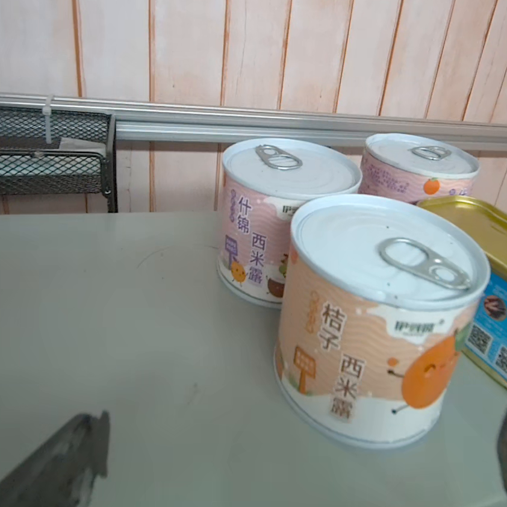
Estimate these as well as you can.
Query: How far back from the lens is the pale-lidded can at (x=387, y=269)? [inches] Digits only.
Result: 5.6
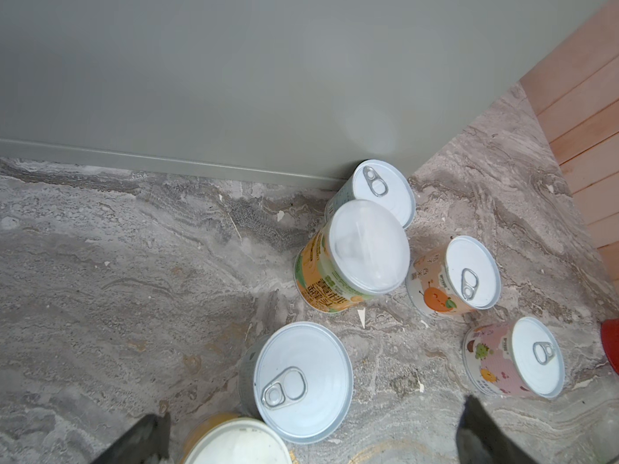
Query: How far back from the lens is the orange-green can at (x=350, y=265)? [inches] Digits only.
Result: 8.8
